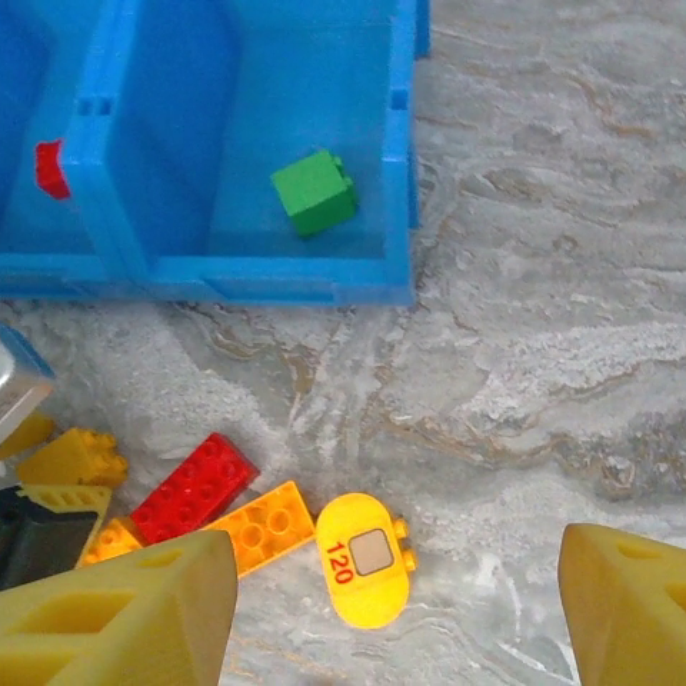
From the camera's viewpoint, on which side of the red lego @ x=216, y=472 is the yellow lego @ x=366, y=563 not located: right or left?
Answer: left
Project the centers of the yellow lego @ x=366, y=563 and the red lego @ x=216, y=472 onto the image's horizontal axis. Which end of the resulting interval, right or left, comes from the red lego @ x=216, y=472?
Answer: left
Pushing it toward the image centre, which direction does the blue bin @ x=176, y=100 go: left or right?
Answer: right
